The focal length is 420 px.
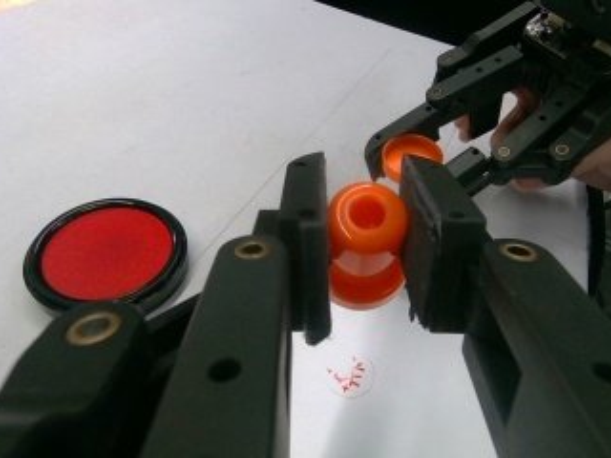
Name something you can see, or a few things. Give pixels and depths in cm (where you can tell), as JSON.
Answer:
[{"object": "cap", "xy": [411, 149]}, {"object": "orange stamp", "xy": [367, 222], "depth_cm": 9.9}]

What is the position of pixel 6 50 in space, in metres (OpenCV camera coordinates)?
(-0.224, -0.135, 0.327)

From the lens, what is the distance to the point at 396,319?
20.3 cm

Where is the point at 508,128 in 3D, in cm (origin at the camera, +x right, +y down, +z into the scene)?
(11.7, -5.7, 22.9)

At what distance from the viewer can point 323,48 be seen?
39.8 centimetres

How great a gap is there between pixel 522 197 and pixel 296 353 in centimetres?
20.0

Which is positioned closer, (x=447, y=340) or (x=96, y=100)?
(x=447, y=340)

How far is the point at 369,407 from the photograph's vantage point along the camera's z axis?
6.78 inches

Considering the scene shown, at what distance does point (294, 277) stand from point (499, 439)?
4.4cm

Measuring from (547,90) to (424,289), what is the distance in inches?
6.38

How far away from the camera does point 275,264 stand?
0.070 meters

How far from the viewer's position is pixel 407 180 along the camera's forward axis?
9.8cm

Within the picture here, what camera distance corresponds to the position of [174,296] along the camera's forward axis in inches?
7.86

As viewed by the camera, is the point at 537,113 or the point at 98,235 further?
the point at 98,235

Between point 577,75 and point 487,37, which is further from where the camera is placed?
point 487,37

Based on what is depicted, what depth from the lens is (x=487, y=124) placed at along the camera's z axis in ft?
0.730

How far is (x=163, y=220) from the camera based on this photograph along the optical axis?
21.4cm

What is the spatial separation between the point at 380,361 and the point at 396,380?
0.035 ft
